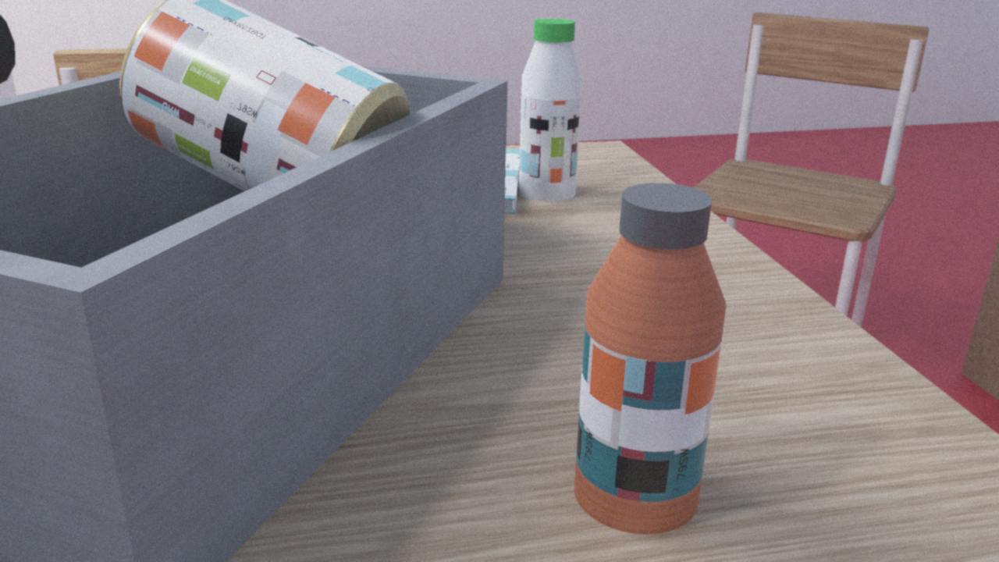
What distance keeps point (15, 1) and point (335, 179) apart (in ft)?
6.790

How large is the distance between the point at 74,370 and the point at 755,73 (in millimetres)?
2271

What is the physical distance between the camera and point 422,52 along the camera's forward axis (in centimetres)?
391.9

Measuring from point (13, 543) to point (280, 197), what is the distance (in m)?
0.141

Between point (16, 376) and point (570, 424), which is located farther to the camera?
point (570, 424)

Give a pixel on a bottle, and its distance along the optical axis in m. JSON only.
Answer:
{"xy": [550, 114], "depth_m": 0.631}

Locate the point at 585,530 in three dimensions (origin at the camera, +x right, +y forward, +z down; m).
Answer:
(0.032, 0.322, 0.093)

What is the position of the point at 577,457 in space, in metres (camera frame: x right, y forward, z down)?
(0.030, 0.332, 0.068)

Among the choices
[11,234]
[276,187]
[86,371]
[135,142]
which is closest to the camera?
[86,371]

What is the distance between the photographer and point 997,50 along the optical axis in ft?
15.273

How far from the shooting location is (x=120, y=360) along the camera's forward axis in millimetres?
238

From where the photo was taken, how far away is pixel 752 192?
2132mm

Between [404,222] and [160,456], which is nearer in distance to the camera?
[160,456]

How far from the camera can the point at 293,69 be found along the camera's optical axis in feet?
1.188

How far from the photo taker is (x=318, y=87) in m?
0.359

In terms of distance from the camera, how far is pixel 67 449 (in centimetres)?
24.9

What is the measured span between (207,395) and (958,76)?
5205 millimetres

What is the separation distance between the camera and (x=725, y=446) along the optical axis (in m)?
0.372
